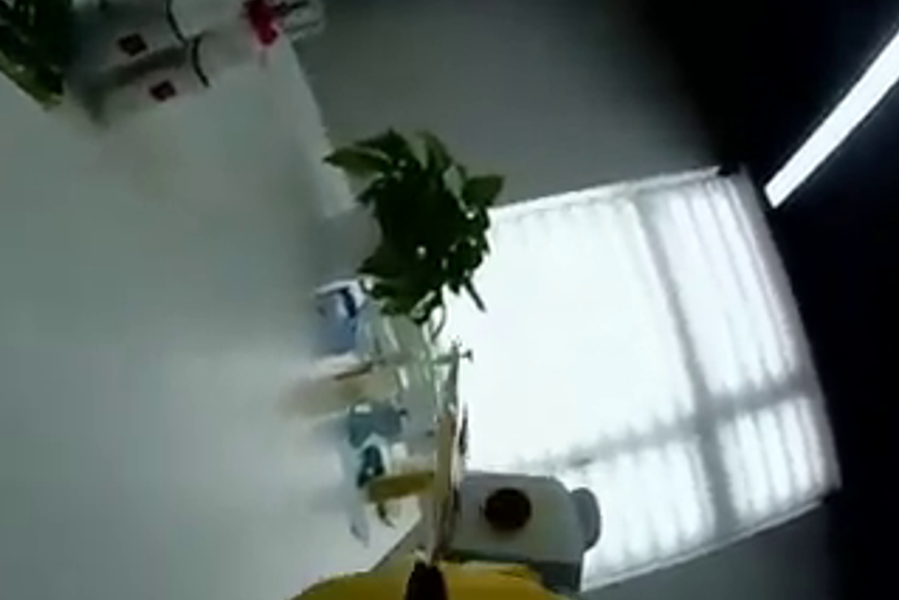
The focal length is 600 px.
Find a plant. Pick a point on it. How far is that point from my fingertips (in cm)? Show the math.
Where the fingertips would meet: pixel (406, 523), depth ≈ 12.4 cm
Plant: pixel (432, 207), depth ≈ 112.0 cm
Ahead = object depth - fingertip depth = 112.0 - 12.4 = 99.6 cm
Right of the fingertips ≈ 3.1 cm
Down from the fingertips ≈ -21.5 cm
Distance = √(ahead² + right² + down²) = √(99.6² + 3.1² + (-21.5)²) = 101.9 cm
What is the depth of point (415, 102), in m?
2.783
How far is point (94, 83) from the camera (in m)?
0.326
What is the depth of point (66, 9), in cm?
29.9
